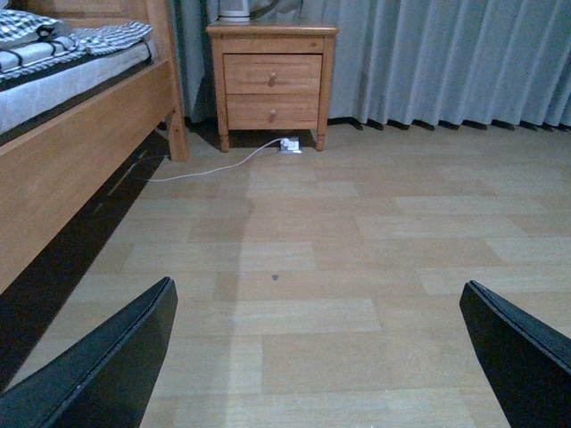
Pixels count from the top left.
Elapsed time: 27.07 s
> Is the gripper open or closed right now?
It is open.
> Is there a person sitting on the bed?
No, nobody is there.
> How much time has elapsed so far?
The elapsed time is 27.07 s.
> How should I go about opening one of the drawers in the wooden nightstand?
Grip its round knob and pull it straight out gently.
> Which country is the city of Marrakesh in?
Marrakesh is in Morocco.
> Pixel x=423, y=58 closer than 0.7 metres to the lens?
No.
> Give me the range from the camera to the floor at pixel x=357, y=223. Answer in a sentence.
The camera is 1.06 metres from the floor at pixel x=357, y=223.
